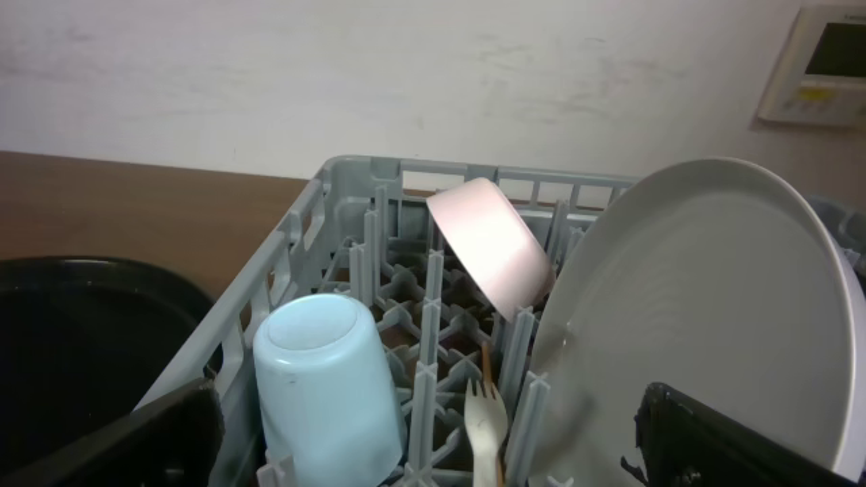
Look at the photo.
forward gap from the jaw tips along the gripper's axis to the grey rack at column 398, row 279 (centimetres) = 27
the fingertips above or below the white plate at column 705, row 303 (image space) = below
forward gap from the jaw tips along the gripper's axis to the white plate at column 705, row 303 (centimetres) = 10
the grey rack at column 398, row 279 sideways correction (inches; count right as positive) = -1
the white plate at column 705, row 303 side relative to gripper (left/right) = right
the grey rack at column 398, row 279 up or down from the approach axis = down
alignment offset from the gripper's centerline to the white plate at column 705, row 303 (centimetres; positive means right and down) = 13, 4
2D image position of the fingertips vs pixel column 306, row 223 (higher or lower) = lower
